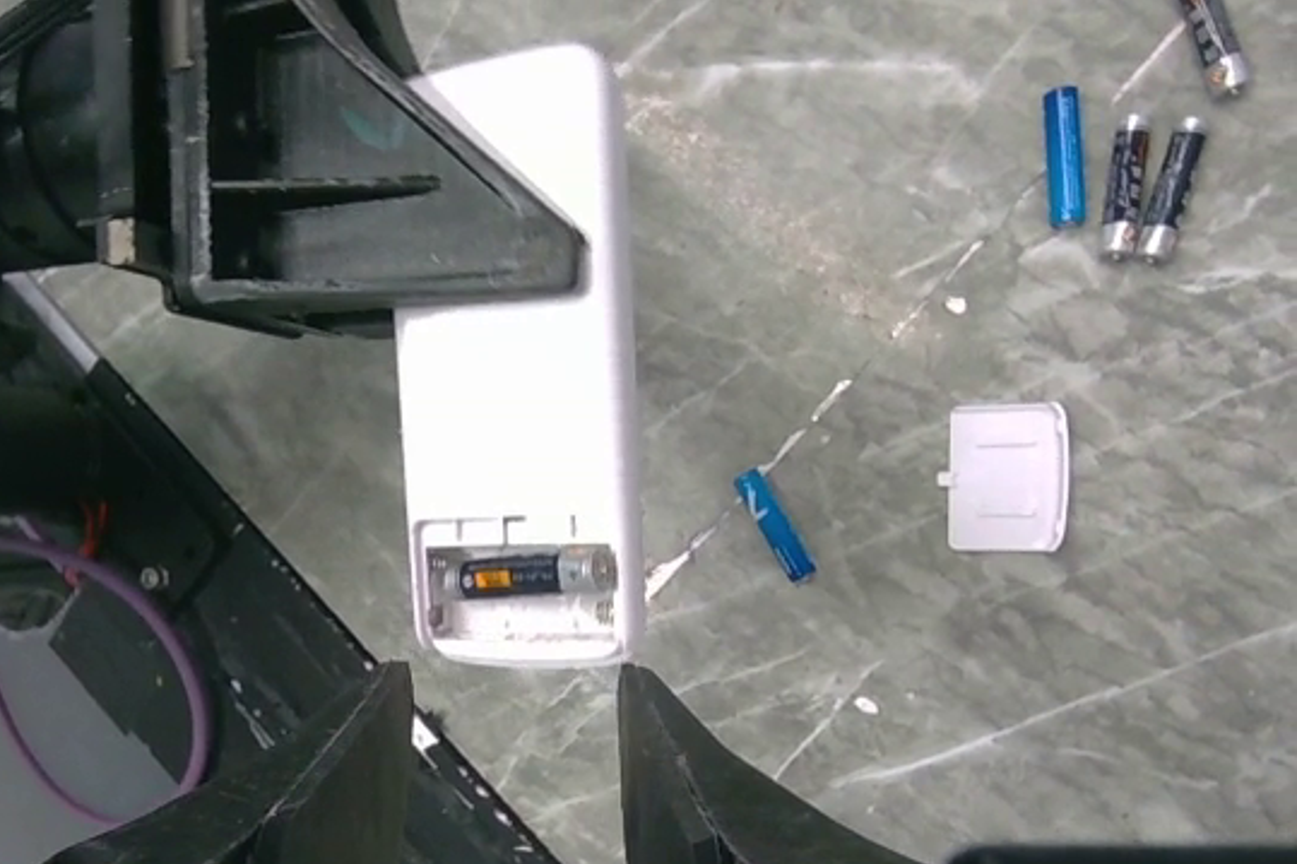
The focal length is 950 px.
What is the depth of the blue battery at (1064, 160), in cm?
29.8
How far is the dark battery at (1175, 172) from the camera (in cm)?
27.8
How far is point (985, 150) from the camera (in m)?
0.316
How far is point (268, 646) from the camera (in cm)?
43.0
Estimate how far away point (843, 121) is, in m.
0.331
